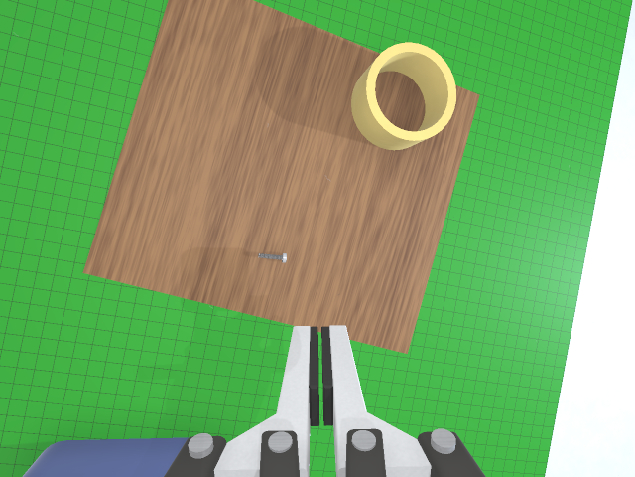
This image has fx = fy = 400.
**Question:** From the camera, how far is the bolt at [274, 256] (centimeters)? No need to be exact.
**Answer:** Looks like 40 centimeters.

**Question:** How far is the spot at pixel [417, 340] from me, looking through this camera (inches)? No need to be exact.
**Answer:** Its depth is about 18 inches.

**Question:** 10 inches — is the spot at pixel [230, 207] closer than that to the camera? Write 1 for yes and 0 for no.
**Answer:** 0

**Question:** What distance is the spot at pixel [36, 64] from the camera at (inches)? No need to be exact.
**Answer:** I'd say 14 inches.

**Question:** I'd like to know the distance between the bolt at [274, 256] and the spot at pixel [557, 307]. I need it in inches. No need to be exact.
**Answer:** Roughly 14 inches.

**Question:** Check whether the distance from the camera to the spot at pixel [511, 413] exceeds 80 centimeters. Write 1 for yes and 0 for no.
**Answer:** 0

